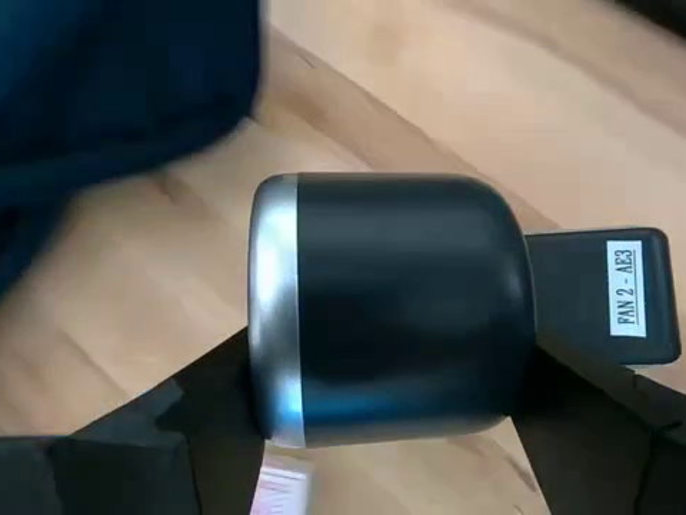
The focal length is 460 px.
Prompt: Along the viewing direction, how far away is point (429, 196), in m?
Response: 0.085 meters

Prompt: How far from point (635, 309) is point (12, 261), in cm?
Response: 25.1 centimeters

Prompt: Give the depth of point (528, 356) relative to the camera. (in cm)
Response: 8.4 centimeters

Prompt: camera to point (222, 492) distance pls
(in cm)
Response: 6.7 centimeters

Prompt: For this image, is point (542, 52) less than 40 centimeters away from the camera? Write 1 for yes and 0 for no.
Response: 1

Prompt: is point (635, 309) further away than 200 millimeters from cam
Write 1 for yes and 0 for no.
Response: 0

